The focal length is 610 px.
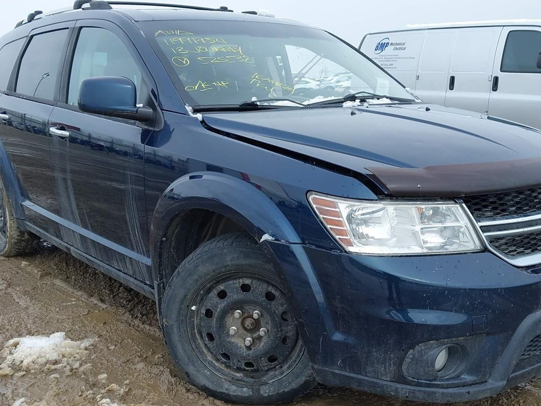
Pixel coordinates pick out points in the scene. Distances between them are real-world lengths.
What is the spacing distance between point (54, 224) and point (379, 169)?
99.5 inches

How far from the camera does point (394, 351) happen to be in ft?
7.02

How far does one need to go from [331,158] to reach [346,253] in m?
0.38

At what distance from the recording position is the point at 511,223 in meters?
2.19

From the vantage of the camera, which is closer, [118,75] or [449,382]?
[449,382]

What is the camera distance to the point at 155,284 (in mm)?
2999

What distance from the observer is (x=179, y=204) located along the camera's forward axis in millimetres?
2696

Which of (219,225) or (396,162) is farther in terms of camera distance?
(219,225)

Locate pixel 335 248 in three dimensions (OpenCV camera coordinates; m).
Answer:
(0.23, 0.16, 2.16)

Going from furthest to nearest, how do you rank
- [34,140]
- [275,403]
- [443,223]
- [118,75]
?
[34,140]
[118,75]
[275,403]
[443,223]

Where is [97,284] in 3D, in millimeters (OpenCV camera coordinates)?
(-1233, 581, 4394)

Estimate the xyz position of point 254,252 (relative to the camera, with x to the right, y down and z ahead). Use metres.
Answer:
(-0.06, 0.20, 2.48)

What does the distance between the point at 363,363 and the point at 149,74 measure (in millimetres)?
1749

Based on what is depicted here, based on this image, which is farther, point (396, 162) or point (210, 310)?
point (210, 310)

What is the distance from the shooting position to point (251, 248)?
2500mm

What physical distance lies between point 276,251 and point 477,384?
880mm

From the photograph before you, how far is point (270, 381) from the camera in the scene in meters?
2.57

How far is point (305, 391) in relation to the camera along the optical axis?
8.30 ft

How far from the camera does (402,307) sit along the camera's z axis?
208 centimetres

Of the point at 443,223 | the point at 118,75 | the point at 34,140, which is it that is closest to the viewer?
the point at 443,223

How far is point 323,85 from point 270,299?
1.42m

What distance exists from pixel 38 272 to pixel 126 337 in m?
1.51

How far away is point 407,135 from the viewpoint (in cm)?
252
